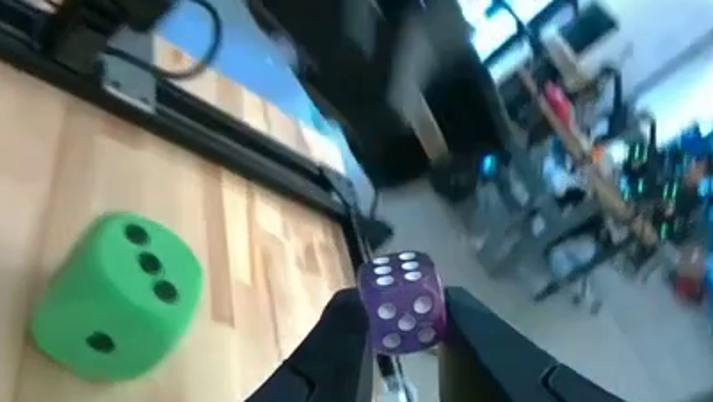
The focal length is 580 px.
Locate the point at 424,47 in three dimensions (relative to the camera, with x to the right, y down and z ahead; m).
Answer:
(0.021, -0.048, 0.183)

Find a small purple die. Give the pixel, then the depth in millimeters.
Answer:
[404, 303], 97 millimeters

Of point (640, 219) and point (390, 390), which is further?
point (640, 219)

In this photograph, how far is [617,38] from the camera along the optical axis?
160.55 inches

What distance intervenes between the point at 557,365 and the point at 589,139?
13.355ft

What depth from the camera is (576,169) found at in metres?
3.64

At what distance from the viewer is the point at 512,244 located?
380.3cm

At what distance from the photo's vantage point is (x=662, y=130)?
4.08 metres

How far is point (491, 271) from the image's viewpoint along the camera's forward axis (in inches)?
145.51

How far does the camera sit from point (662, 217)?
3.88 m

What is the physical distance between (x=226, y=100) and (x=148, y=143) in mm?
172

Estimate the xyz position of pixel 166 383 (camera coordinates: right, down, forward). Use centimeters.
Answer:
(-13.7, 13.1, 41.2)

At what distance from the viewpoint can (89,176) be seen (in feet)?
1.59

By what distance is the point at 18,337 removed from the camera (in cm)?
35.7

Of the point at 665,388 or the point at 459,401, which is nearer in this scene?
the point at 459,401

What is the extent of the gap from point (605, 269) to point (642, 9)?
1812 millimetres

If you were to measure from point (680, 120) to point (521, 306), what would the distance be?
1.79 metres

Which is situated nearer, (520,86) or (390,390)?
(390,390)
